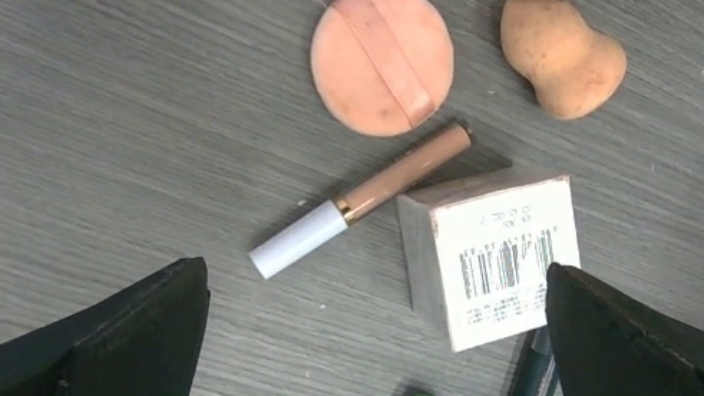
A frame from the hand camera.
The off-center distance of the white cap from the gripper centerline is 0.9 inches left.
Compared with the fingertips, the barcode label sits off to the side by 1.9 inches right.
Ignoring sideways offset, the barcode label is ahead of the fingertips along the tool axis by 1.9 inches.
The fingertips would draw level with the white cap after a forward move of 2.8 inches.
